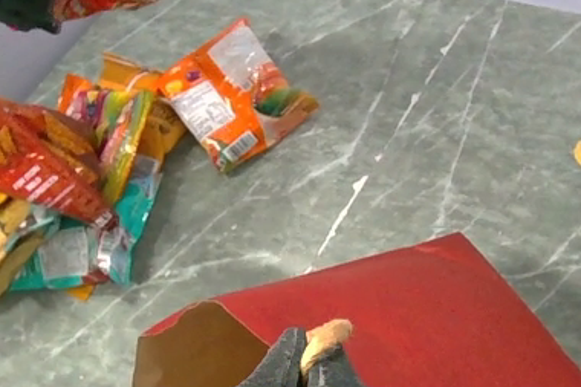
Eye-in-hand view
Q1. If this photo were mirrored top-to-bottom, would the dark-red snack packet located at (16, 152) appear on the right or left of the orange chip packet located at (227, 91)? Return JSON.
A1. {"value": "left"}

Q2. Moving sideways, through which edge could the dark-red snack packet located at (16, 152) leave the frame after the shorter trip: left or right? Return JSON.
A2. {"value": "left"}

